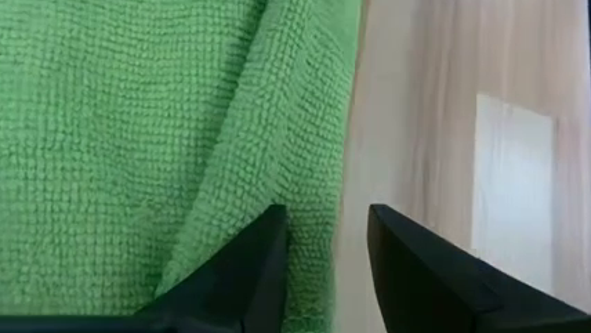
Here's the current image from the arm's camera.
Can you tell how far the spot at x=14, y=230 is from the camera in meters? 0.090
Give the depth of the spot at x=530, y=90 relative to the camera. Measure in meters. 0.154
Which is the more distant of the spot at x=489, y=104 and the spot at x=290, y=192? spot at x=489, y=104
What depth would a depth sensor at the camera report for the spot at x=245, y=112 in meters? 0.104
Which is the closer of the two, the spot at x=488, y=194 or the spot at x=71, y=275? spot at x=71, y=275
